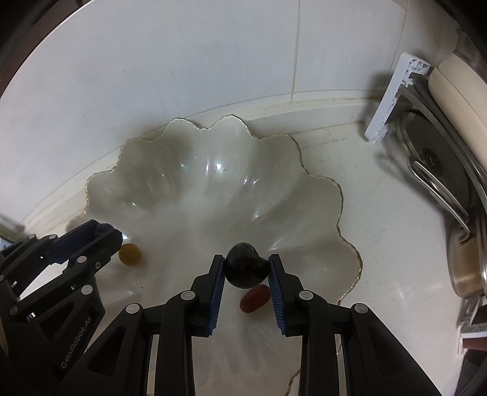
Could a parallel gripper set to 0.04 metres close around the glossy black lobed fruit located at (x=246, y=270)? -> Yes.
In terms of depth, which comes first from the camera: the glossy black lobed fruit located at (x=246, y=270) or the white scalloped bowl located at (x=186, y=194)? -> The glossy black lobed fruit is nearer the lens.
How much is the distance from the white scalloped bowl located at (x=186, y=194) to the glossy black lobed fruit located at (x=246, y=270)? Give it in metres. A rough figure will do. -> That's roughly 0.14 metres.
